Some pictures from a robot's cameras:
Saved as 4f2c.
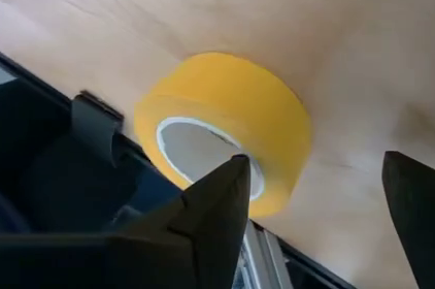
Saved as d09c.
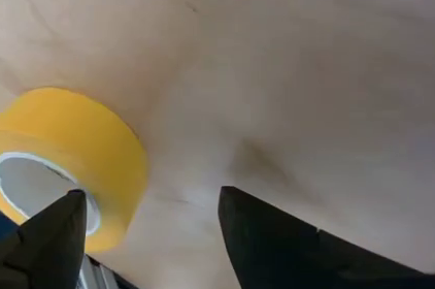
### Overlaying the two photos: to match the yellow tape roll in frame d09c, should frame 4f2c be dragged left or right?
left

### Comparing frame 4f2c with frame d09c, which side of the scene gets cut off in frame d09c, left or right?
left

